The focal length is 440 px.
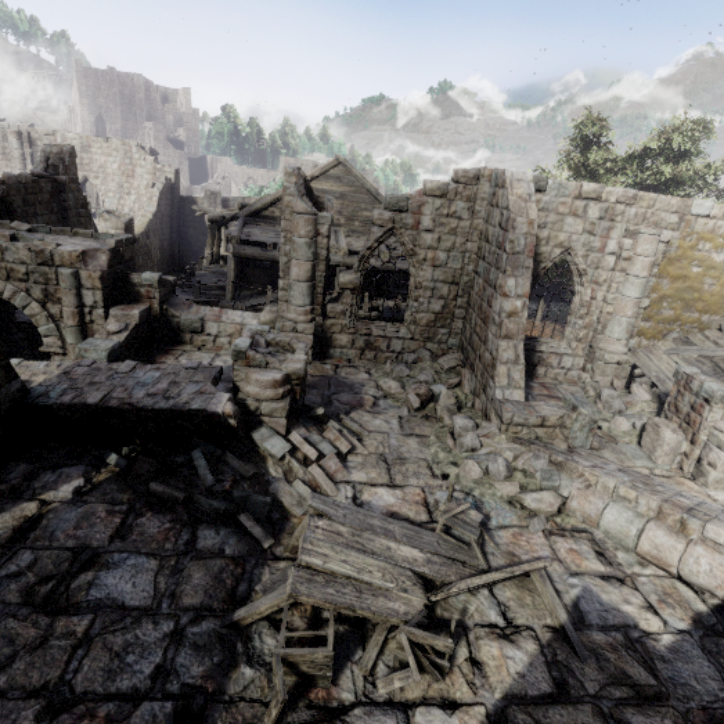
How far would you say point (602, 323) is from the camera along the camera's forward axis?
13693 mm

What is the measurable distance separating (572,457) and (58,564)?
343 inches

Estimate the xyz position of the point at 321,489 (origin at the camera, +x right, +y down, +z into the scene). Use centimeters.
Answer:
(-71, 229, 807)

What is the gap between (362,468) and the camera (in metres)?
8.80

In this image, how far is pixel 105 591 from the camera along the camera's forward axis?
581cm

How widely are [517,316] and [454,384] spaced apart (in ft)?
8.25

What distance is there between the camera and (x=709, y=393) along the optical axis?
9.29 m

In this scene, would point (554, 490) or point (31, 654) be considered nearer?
point (31, 654)

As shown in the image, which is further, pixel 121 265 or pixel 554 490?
pixel 121 265

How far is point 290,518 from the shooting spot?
732cm

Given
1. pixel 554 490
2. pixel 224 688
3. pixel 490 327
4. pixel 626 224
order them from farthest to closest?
pixel 626 224 → pixel 490 327 → pixel 554 490 → pixel 224 688

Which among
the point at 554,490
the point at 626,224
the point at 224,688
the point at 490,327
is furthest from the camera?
the point at 626,224

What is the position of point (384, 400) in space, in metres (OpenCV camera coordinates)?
(0.61, 1.01, 11.70)

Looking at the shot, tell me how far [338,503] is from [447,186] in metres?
9.52

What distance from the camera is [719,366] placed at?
12.6 meters

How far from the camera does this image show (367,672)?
5.10m

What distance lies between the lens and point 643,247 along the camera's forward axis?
12623 millimetres

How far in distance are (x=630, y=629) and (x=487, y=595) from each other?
1.95 metres

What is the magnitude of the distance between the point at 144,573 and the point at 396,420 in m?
6.19

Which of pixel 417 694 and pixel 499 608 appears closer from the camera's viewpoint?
pixel 417 694

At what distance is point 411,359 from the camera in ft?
44.0

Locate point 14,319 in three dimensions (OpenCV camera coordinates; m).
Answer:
(-11.79, -1.49, 15.47)

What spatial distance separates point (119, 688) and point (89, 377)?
19.0ft
